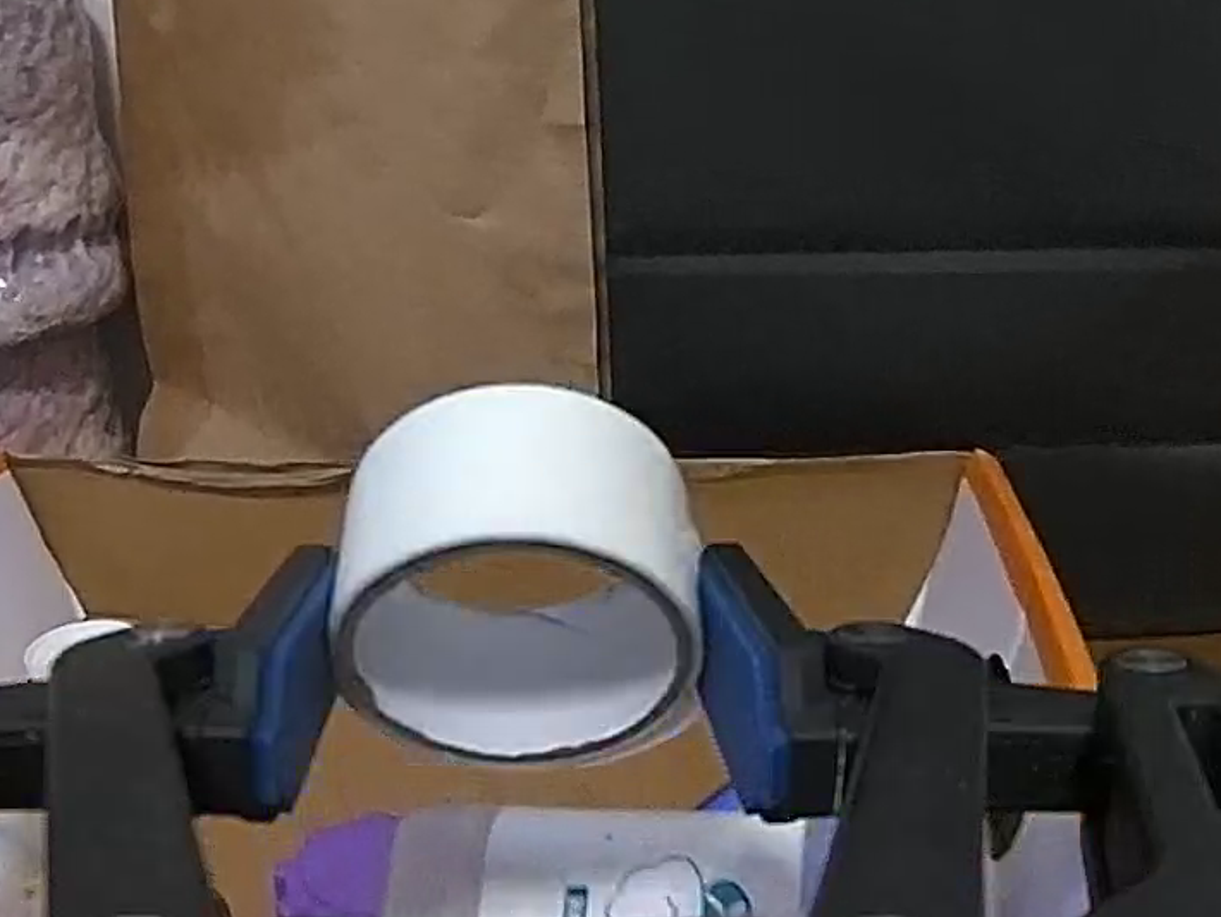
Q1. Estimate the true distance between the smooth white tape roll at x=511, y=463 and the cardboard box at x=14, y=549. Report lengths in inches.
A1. about 13 inches

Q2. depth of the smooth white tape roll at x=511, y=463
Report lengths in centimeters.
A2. about 13 centimeters

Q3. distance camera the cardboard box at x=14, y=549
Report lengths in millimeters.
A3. about 414 millimeters

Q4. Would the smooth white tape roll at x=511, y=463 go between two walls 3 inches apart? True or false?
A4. true

